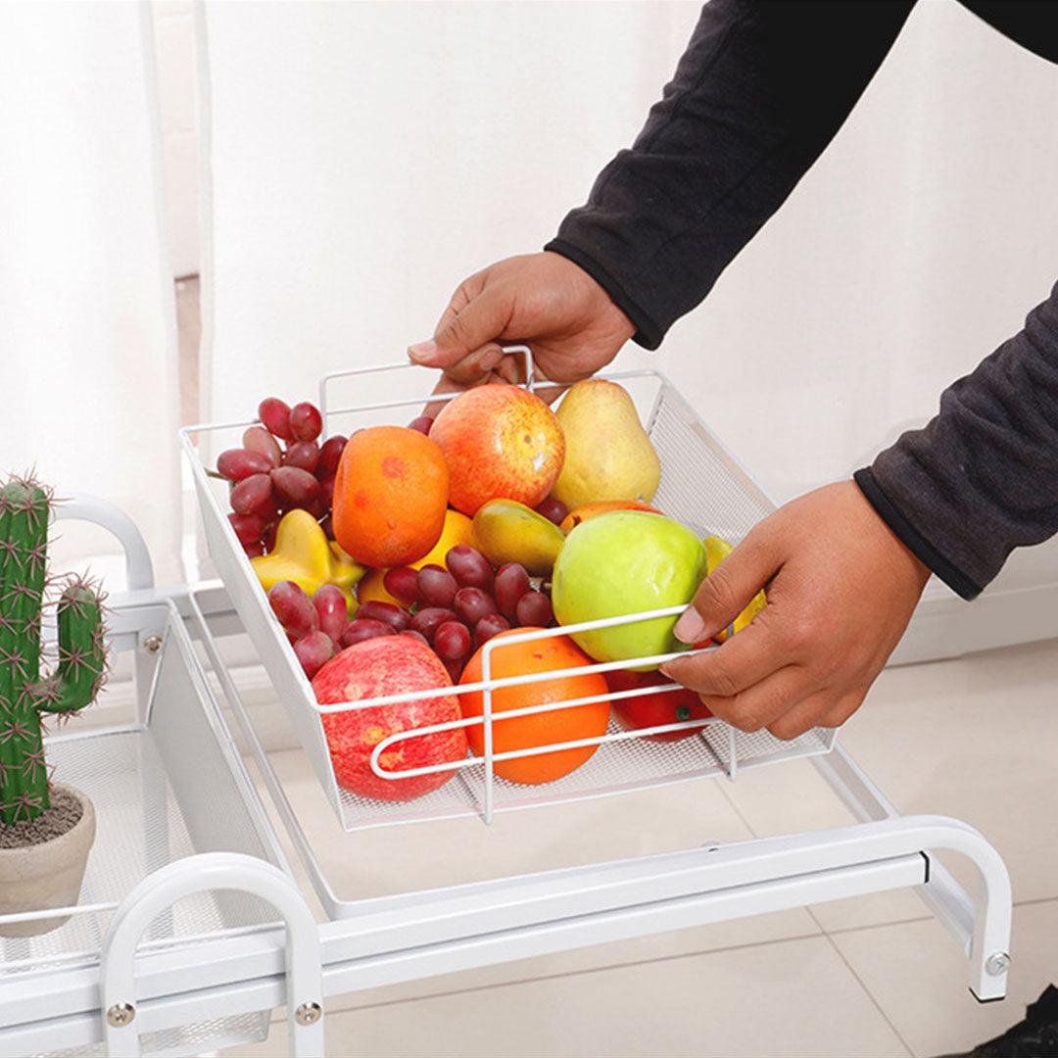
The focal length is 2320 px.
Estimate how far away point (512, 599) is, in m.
1.179
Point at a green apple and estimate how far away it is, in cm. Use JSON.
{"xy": [627, 581], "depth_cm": 111.7}
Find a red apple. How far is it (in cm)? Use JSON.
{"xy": [386, 721], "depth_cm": 109.1}
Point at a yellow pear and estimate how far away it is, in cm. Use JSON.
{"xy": [604, 448], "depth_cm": 129.7}
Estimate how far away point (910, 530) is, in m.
1.124
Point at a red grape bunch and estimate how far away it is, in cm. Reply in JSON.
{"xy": [465, 603], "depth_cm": 116.9}
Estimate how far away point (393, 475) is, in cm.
119.3
